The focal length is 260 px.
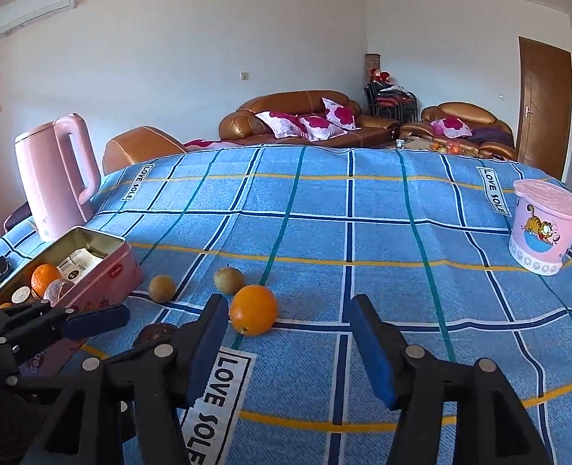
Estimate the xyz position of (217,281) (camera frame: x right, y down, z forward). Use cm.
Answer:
(-5.9, 4.3, 21.8)

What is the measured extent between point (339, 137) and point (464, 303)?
247.5cm

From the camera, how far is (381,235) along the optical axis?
0.279 metres

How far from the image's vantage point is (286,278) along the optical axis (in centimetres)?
24.0

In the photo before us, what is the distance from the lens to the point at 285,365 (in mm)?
162

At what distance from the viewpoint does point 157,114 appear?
78.84 inches

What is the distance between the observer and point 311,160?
1.271ft

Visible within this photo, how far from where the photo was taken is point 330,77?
318.1cm

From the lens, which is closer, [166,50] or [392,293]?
[392,293]

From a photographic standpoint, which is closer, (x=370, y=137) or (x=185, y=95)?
(x=185, y=95)

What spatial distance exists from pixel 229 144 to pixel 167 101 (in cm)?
111.4

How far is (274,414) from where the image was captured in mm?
131

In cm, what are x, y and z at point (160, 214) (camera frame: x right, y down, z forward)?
(-19.1, -2.7, 36.4)

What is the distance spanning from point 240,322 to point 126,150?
1.247 meters

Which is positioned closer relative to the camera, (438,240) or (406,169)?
(438,240)

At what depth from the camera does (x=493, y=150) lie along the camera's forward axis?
212.9 cm

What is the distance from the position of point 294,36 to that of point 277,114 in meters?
1.398
